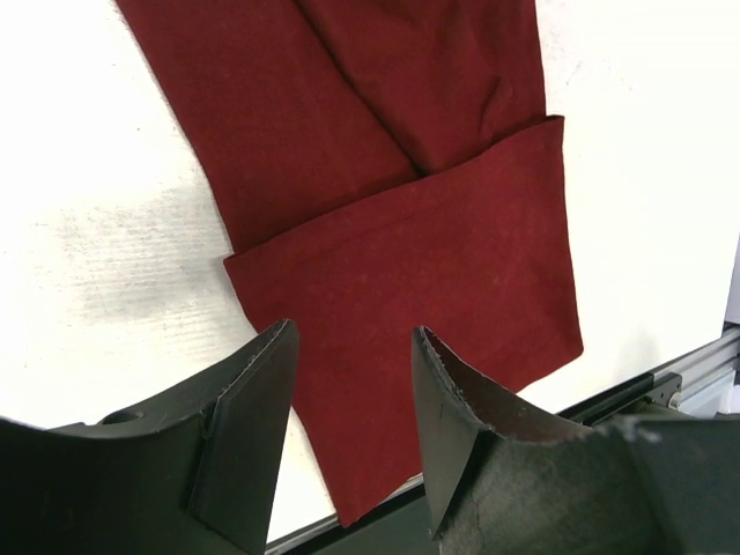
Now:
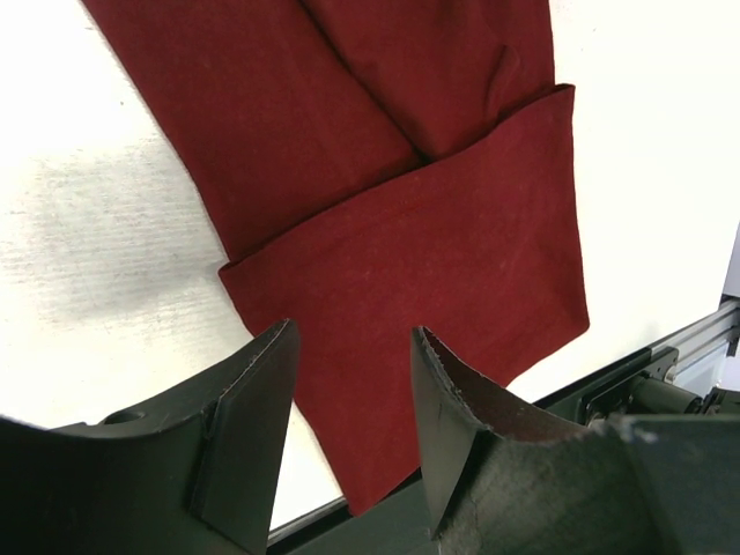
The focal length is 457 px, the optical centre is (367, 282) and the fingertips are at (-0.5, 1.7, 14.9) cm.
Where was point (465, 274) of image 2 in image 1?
[458, 286]
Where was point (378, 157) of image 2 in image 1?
[378, 169]
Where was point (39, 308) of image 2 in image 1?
[56, 312]
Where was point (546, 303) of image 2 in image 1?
[539, 324]
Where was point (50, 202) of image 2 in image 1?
[71, 216]
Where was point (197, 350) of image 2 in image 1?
[199, 358]
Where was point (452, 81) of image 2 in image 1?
[448, 105]
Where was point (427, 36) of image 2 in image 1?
[426, 64]
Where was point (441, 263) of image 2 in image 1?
[435, 272]
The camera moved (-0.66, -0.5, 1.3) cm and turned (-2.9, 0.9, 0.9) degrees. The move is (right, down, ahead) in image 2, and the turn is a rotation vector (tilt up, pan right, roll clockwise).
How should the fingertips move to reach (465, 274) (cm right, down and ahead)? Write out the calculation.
Same point in image 1: (458, 286)
Lens distortion: small
Corrected for the turn = (458, 286) rotated by (2.9, -0.9, -0.9) degrees = (451, 262)
Shift in x = 451 − 465 = -14 px
Pixels from centre = 451 − 367 = 84 px
Depth = (focal length × move right − pixels from centre × move ahead) / shift = (457 × (-0.66) − 84 × 1.3) / (-14) = (-301.62 − 109.2) / (-14) = -410.82 / (-14) = 29.3 cm
Right of the camera = (x − centre x) × depth / focal length = (465 − 367) × 29.3 / 457 = 6.3 cm
Down from the camera = (y − centre y) × depth / focal length = (274 − 282) × 29.3 / 457 = -0.5 cm
Offset = (right, down, depth) − fingertips = (6.3, -0.5, 29.3) − (-0.5, 1.7, 14.9) = (6.8, -2.2, 14.4) cm
Is that point where the fingertips would close? no
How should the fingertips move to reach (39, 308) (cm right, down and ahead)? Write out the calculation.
Same point in image 1: (56, 312)
Lens distortion: small
Corrected for the turn = (56, 312) rotated by (2.9, -0.9, -0.9) degrees = (46, 294)
Shift in y = 294 − 308 = -14 px
Pixels from centre = 294 − 282 = 12 px
Depth = (focal length × move down − pixels from centre × move ahead) / shift = (457 × (-0.5) − 12 × 1.3) / (-14) = (-228.5 − 15.6) / (-14) = -244.1 / (-14) = 17.4 cm
Right of the camera ≈ -12.7 cm
Down from the camera ≈ 1.0 cm
Offset = (right, down, depth) − fingertips = (-12.7, 1.0, 17.4) − (-0.5, 1.7, 14.9) = (-12.2, -0.7, 2.5) cm
Is that point where the fingertips would close? no
